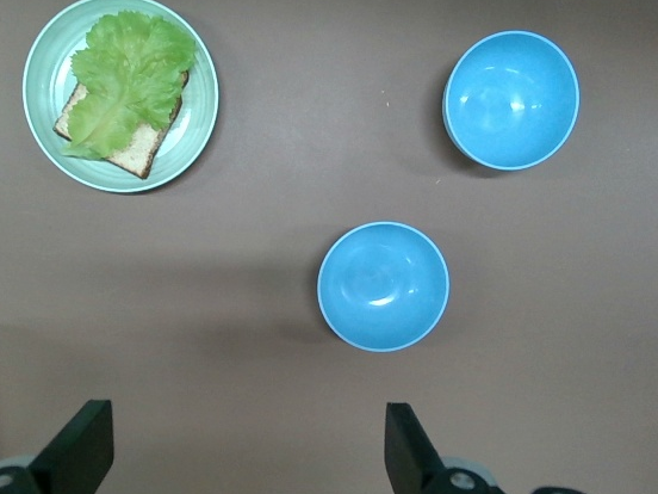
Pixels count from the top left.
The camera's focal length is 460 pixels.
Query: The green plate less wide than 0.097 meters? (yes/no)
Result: No
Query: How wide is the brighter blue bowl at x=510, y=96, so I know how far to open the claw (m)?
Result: 0.130 meters
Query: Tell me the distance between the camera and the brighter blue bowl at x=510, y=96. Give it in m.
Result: 0.488 meters
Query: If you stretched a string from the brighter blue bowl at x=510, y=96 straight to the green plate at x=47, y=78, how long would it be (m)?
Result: 0.490 meters
